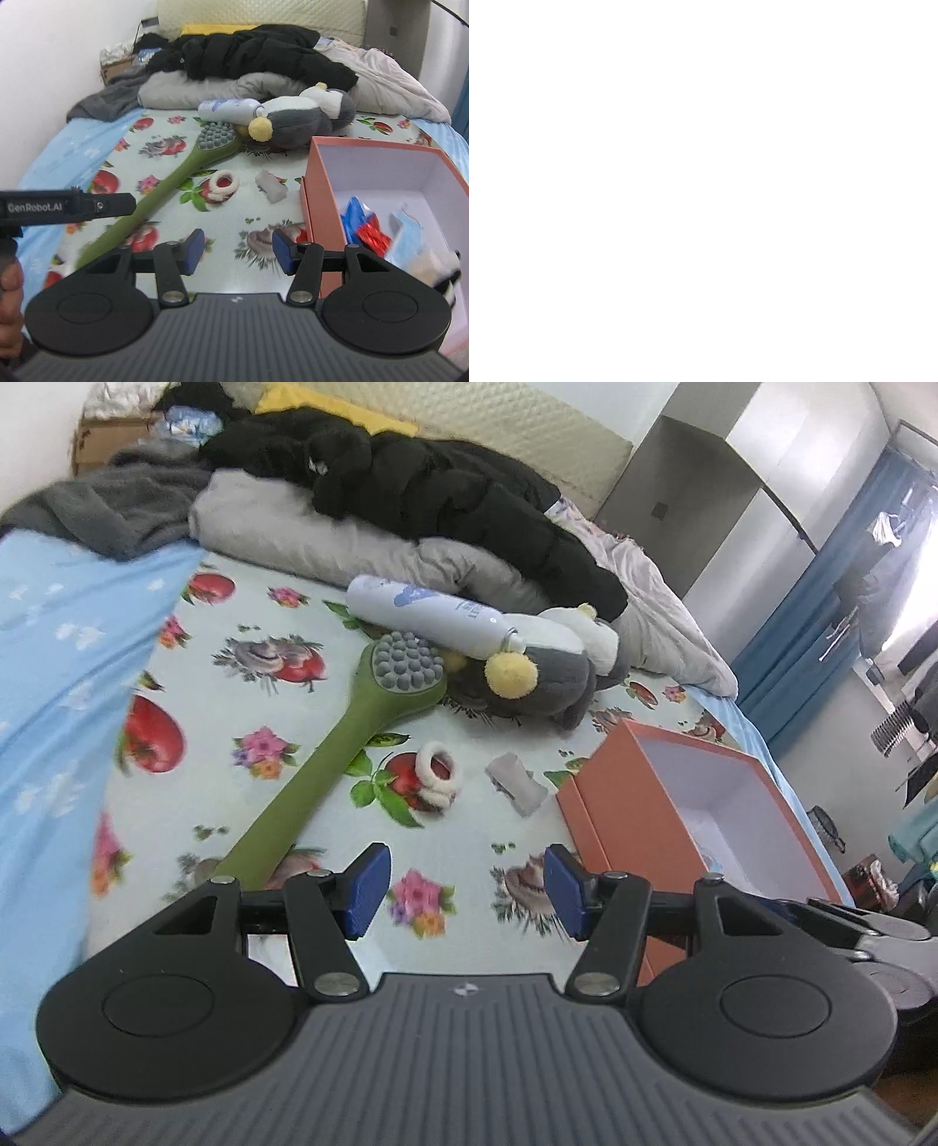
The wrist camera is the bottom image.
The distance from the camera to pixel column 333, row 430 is 55.6 centimetres.
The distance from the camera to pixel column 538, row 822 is 44.5 centimetres.
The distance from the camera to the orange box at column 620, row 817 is 39.5 centimetres.
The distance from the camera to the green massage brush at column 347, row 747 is 37.4 centimetres.
